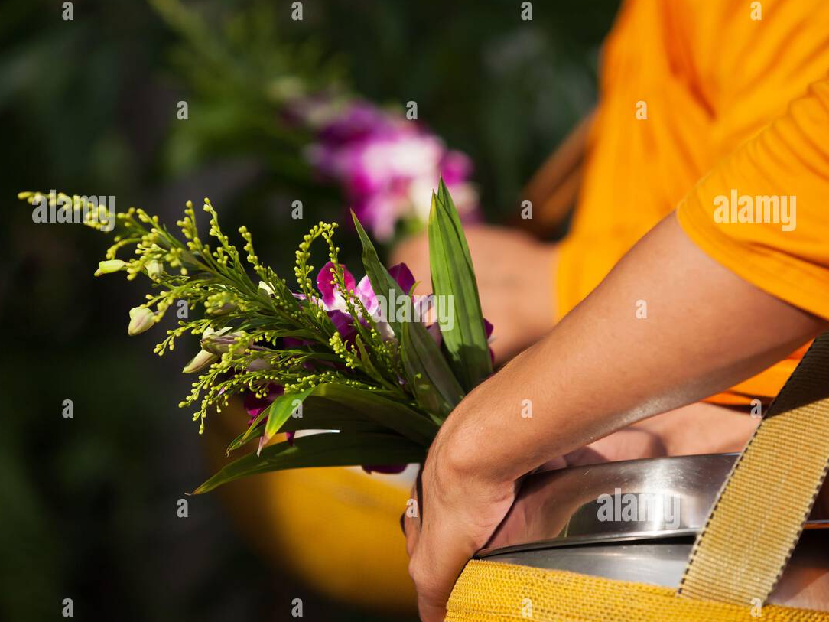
Edge to edge, the bouquet of flowers at (306,334) spans 152 mm.
Between the green leaf at (320,456) and the stainless steel alms bowl, the greater distance from the camera belongs to the green leaf.
Measured in 3D, the distance from the yellow woven strap at (614,613) to the bouquet of flowers at (306,334) is 233 mm.
